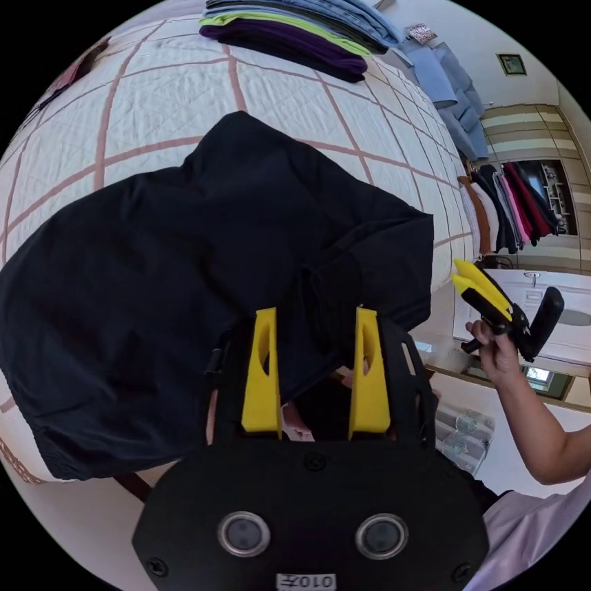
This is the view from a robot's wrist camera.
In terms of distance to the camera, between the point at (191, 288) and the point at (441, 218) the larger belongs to the point at (441, 218).
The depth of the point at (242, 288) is 16.7 cm.
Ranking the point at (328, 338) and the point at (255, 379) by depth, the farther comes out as the point at (328, 338).
